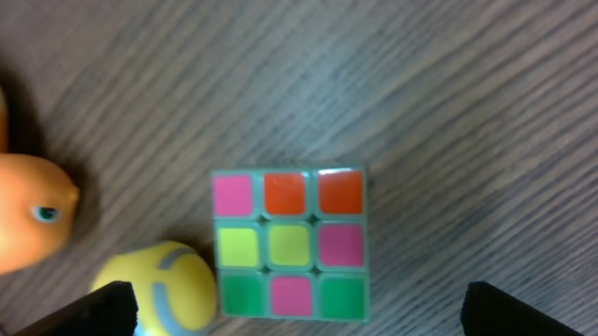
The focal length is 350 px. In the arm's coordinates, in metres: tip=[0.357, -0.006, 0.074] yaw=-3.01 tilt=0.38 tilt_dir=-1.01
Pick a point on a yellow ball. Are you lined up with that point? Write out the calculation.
Yellow ball: pixel (165, 270)
Where the gripper would land: (306, 266)
Offset right in the image ≈ -0.064 m
Offset up in the image ≈ -0.012 m
Image right, in the arm's axes = (cos(yaw), sin(yaw)) = (cos(-3.01), sin(-3.01)) = (-0.991, -0.131)
Image up, in the arm's axes = (-sin(yaw), cos(yaw)) = (0.131, -0.991)
Move = offset right * image right + offset up * image up = -0.064 * (-0.991, -0.131) + (-0.012) * (0.131, -0.991) = (0.062, 0.020) m
New position = tip + move = (0.357, -0.006) + (0.062, 0.020) = (0.419, 0.014) m
Distance to move = sqrt(0.062^2 + 0.020^2) = 0.065 m
Lined up (within 0.02 m)? 0.065 >= 0.02, so no
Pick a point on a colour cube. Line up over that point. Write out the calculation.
Colour cube: pixel (291, 234)
Where the gripper would land: (306, 266)
Offset right in the image ≈ -0.005 m
Offset up in the image ≈ 0.012 m
Image right, in the arm's axes = (cos(yaw), sin(yaw)) = (cos(-3.01), sin(-3.01)) = (-0.991, -0.131)
Image up, in the arm's axes = (-sin(yaw), cos(yaw)) = (0.131, -0.991)
Move = offset right * image right + offset up * image up = -0.005 * (-0.991, -0.131) + 0.012 * (0.131, -0.991) = (0.007, -0.011) m
New position = tip + move = (0.357, -0.006) + (0.007, -0.011) = (0.364, -0.017) m
Distance to move = sqrt(0.007^2 + (-0.011)^2) = 0.013 m
Lined up before moving (within 0.02 m)? 0.013 < 0.02, so yes
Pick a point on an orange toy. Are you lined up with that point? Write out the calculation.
Orange toy: pixel (16, 191)
Where the gripper would land: (306, 266)
Offset right in the image ≈ -0.140 m
Offset up in the image ≈ 0.020 m
Image right, in the arm's axes = (cos(yaw), sin(yaw)) = (cos(-3.01), sin(-3.01)) = (-0.991, -0.131)
Image up, in the arm's axes = (-sin(yaw), cos(yaw)) = (0.131, -0.991)
Move = offset right * image right + offset up * image up = -0.140 * (-0.991, -0.131) + 0.020 * (0.131, -0.991) = (0.141, -0.001) m
New position = tip + move = (0.357, -0.006) + (0.141, -0.001) = (0.498, -0.007) m
Distance to move = sqrt(0.141^2 + (-0.001)^2) = 0.141 m
Lined up (within 0.02 m)? 0.141 >= 0.02, so no
